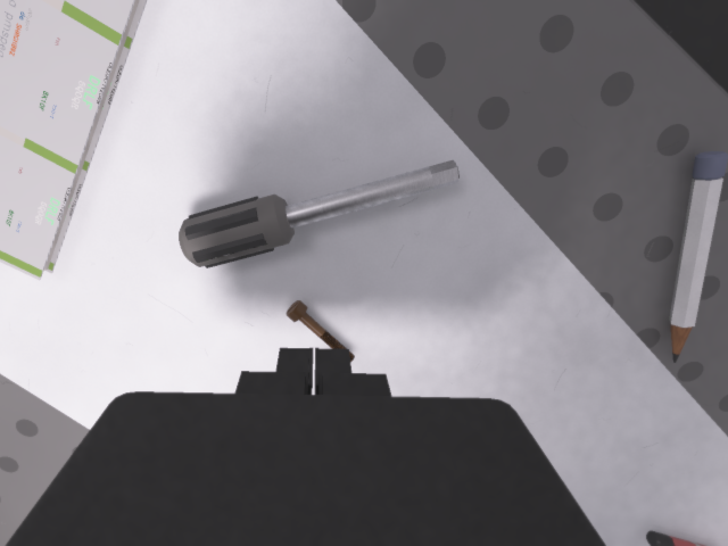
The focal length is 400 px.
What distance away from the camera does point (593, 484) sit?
9.53 inches

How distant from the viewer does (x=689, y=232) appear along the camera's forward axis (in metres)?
0.183

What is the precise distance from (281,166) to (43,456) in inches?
8.33

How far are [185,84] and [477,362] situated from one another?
0.179 meters

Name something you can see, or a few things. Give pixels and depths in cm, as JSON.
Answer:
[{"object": "screwdriver", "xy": [279, 218], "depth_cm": 14.8}, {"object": "bolt", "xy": [313, 325], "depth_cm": 18.1}, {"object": "pencil", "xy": [695, 245], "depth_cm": 18.3}]

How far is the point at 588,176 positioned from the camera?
17.5 cm

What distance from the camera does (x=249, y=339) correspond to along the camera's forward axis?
188mm

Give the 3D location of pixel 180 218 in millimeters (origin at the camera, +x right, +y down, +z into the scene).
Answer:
(-80, -23, 164)

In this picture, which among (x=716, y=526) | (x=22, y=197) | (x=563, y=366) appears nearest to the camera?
(x=22, y=197)

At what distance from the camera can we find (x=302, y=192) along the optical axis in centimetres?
16.5

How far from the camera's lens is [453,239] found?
0.589 ft

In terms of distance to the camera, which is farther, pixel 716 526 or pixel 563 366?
pixel 716 526

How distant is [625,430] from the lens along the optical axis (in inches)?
9.01

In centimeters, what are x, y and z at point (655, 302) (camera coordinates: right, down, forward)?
(13.2, 1.3, 20.1)

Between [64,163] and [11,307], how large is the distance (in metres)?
0.083

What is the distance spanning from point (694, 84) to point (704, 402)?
157 millimetres

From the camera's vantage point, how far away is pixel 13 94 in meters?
0.132

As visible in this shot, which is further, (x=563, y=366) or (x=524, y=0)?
(x=563, y=366)
